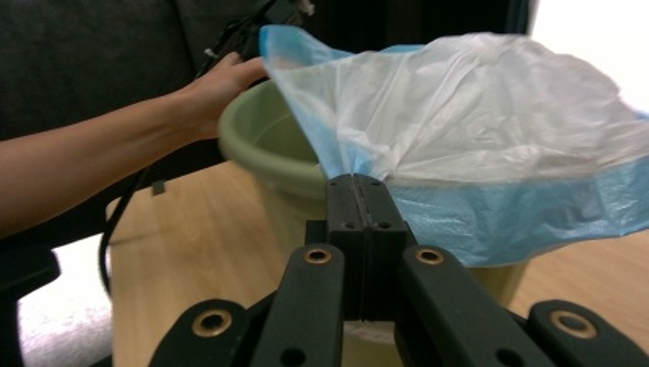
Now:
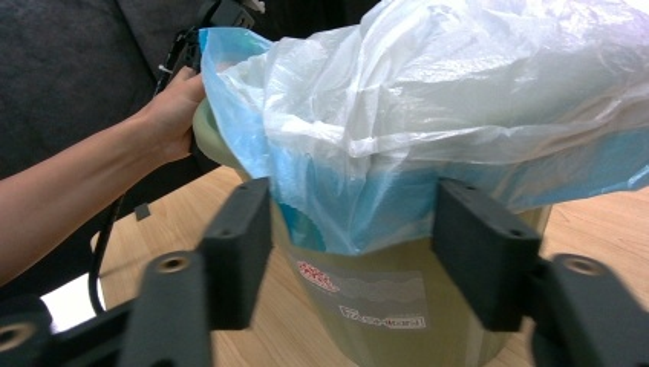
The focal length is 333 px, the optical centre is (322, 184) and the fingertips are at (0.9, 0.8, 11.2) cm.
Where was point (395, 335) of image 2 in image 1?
[368, 345]
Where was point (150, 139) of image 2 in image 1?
[192, 115]
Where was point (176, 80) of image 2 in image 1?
[222, 64]
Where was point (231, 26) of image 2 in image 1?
[286, 24]
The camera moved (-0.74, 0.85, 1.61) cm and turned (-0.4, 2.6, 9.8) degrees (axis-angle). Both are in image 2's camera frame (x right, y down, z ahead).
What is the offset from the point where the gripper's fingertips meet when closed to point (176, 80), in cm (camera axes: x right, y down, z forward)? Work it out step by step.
Match in image 1: (222, 64)
Lens distortion: small
With the camera's turn undone = (222, 64) rotated by (0.4, -2.6, -9.8) degrees = (185, 80)
Shift in x = 185 - 176 = 9 px, too small to triangulate
Depth by eye: about 31.2 cm
Right of the camera = (x - centre x) * depth / focal length = (176 - 322) * 31.2 / 333 = -13.7 cm
Down from the camera = (y - centre y) * depth / focal length = (80 - 184) * 31.2 / 333 = -9.7 cm
Offset = (right, down, depth) - fingertips = (-13.7, -9.7, 31.2) - (0.9, 0.8, 11.2) = (-14.6, -10.5, 20.0) cm
Would closing now pinch that exact spot? no
